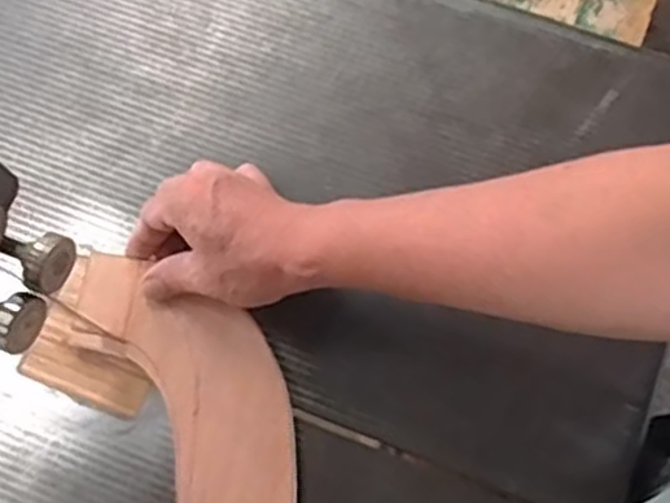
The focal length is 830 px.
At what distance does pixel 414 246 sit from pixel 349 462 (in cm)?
16.4

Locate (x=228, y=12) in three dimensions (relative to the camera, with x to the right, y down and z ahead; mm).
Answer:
(-78, -178, 618)

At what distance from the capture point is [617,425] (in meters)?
0.511

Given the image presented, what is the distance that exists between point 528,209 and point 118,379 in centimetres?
29.3

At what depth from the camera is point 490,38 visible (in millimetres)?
597

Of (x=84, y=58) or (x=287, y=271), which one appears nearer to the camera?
(x=287, y=271)

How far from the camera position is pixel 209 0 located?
2.041ft

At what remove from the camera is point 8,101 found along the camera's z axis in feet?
1.980

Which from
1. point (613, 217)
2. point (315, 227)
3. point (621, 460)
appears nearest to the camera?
point (613, 217)

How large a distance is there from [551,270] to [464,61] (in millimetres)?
263

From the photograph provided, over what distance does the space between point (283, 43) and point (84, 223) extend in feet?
0.624

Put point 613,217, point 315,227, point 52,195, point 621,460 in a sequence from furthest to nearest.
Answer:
point 52,195, point 621,460, point 315,227, point 613,217

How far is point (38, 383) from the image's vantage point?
542 millimetres

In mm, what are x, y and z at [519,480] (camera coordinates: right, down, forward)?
(113, 139, 506)

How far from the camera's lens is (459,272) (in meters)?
0.405

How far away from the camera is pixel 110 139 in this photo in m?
0.592

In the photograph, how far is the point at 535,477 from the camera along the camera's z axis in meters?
0.506

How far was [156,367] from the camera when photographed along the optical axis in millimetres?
524

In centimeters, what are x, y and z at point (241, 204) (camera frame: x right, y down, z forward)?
(-5.3, -2.7, 47.8)

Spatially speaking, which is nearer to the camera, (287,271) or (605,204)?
(605,204)

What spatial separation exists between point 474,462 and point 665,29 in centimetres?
133.1

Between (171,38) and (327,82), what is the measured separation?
0.397 feet

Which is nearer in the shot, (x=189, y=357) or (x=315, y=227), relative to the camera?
(x=315, y=227)
